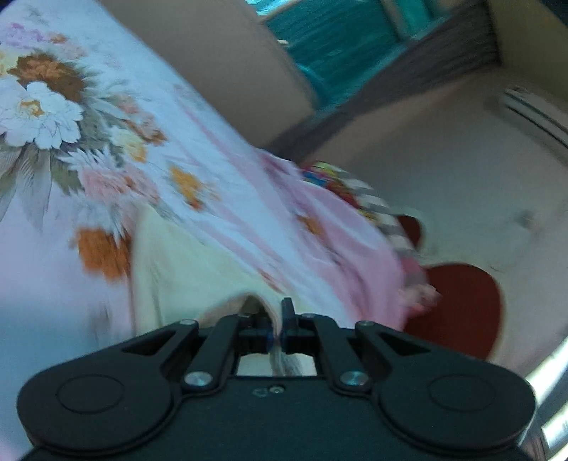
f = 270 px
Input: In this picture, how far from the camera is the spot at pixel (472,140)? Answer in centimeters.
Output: Around 133.5 cm.
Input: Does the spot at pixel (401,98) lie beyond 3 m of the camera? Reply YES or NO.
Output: NO
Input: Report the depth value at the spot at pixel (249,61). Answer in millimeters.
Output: The camera is 1222 mm from the spot at pixel (249,61).
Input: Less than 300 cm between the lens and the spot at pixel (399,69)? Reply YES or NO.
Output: YES
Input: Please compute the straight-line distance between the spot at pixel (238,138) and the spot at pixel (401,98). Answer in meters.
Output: Estimated: 1.531 m.
